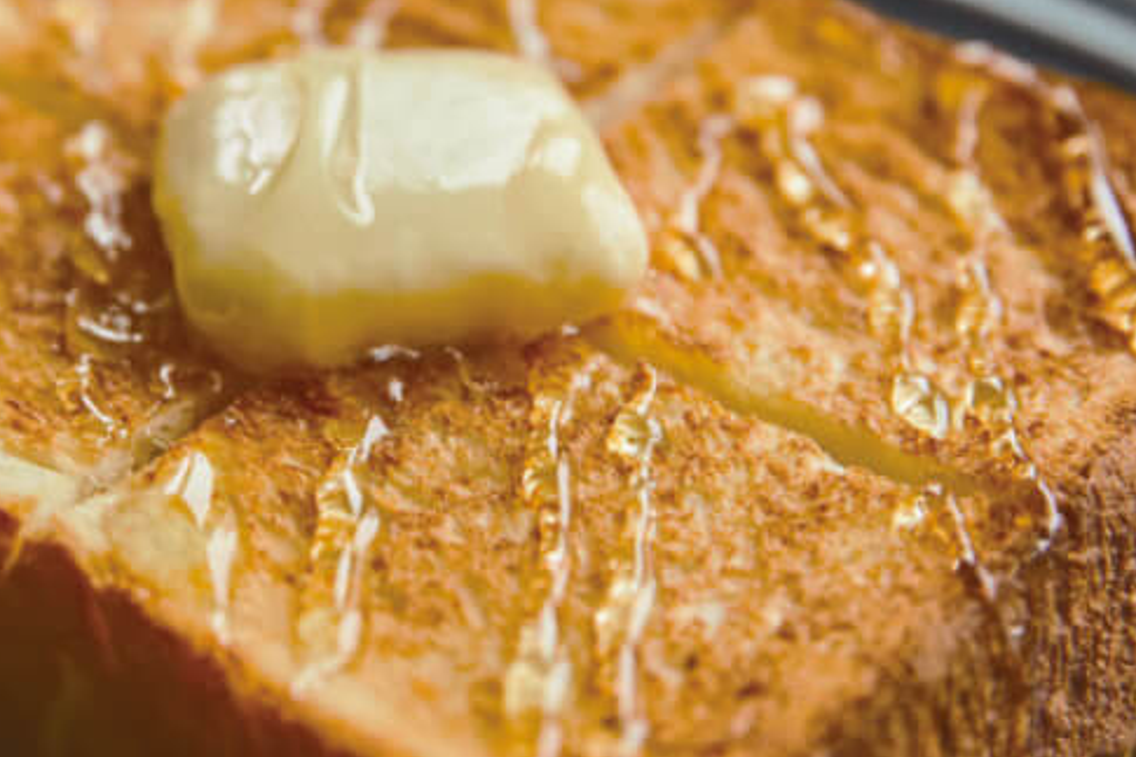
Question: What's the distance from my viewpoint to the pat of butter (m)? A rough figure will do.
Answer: 0.22

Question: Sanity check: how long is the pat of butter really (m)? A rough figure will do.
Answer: 0.03

